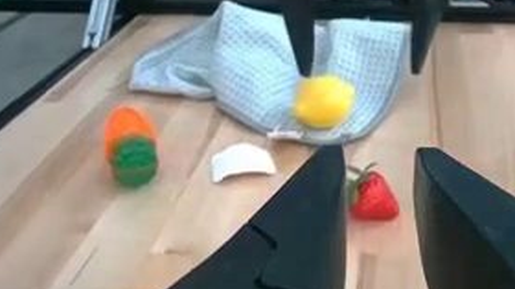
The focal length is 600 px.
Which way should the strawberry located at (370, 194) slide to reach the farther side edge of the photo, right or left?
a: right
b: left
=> b
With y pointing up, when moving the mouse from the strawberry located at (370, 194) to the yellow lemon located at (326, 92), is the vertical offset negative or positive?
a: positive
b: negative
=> a
